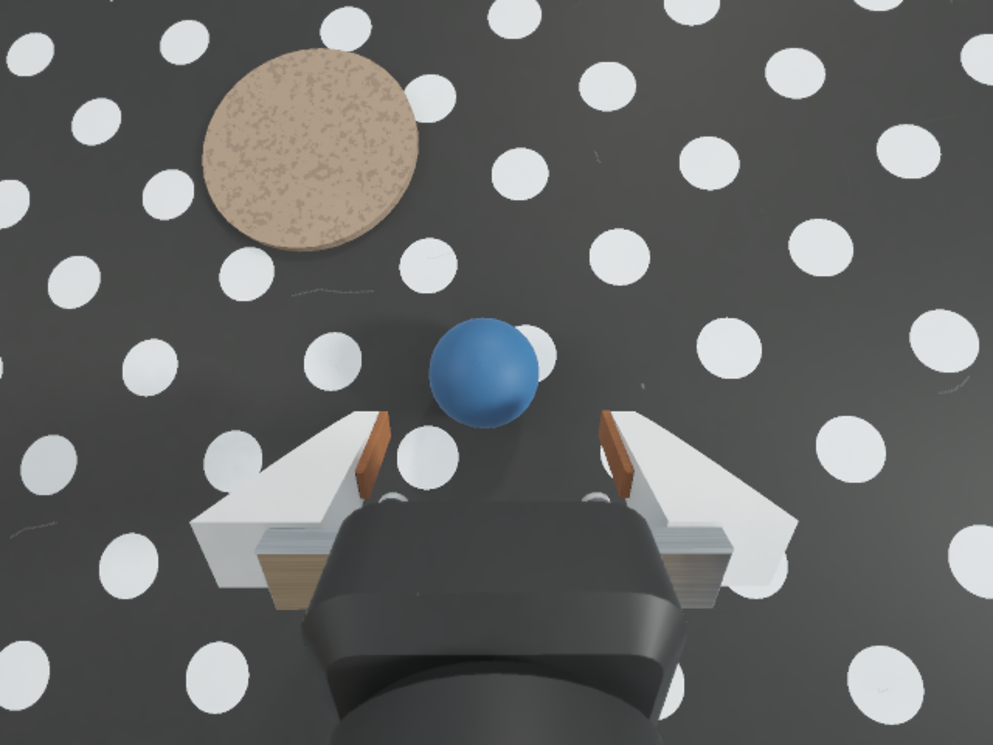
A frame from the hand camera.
<question>how far is the hand from the spot at (388,405) at the finger tips
Report lengths in inches.</question>
<answer>3 in.</answer>
<question>Are my fingertips within 3.6 in of the coaster at (311,149)?</question>
<answer>Nope.</answer>
<question>Robot self-check: advance 1.5 in in gripper direction; still short of the ball at (484,373)?</question>
<answer>Nope.</answer>
<question>Need the left-right offset of the spot at (830,332) wrt the fingertips. Report lengths in inches.</question>
<answer>Right: 5 in.</answer>
<question>Is the spot at (481,280) at a distance of less than 4 in from the tips of the gripper fingers?</question>
<answer>Yep.</answer>
<question>how far forward along the gripper's axis is the spot at (830,332) relative to the finger tips
Report lengths in inches.</question>
<answer>2 in.</answer>
